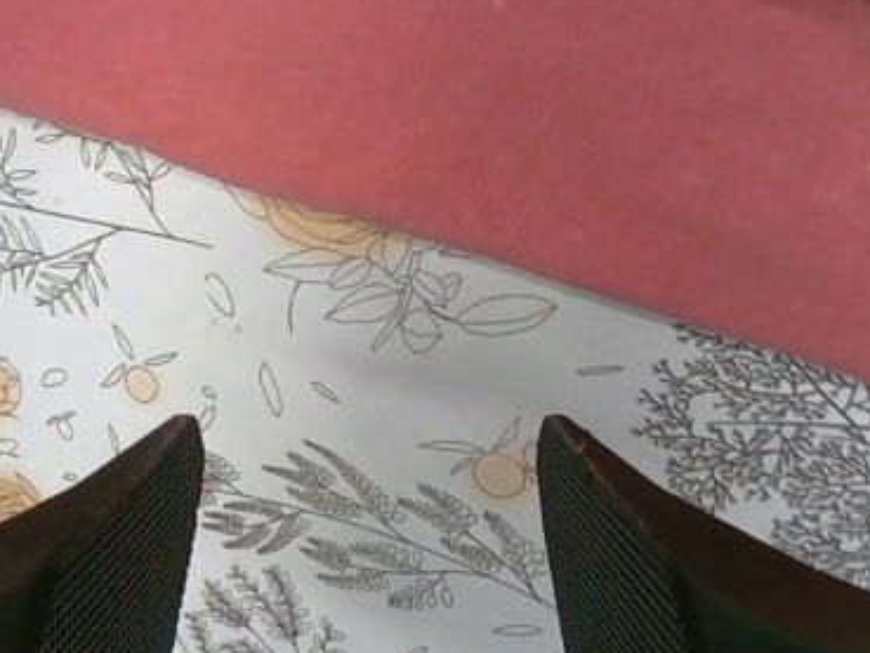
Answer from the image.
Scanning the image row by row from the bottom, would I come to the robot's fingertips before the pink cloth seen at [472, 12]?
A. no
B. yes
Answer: B. yes
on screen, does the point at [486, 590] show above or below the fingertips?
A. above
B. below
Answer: B. below
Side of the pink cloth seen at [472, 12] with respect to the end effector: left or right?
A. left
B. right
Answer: B. right
